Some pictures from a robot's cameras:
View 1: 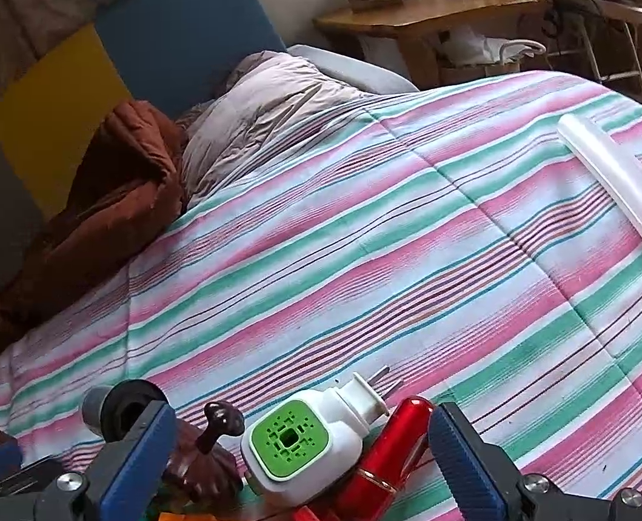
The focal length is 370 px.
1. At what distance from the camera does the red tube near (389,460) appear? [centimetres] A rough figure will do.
16
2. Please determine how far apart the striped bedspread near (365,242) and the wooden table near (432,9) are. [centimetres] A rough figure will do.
76
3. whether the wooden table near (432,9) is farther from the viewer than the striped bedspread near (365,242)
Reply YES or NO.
YES
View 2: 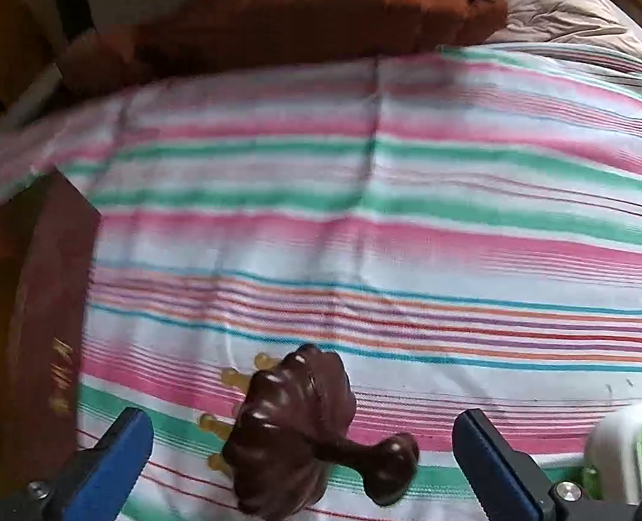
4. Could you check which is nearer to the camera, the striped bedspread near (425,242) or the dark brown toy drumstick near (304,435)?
dark brown toy drumstick
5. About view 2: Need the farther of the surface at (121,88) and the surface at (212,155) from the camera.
surface at (121,88)
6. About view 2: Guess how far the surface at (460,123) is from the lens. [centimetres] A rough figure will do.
23
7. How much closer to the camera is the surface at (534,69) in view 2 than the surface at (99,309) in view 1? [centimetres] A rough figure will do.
11
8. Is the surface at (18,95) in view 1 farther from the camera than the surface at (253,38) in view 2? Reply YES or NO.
YES
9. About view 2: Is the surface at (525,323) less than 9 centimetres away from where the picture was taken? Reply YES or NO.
NO
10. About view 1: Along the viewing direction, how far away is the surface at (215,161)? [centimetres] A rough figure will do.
55
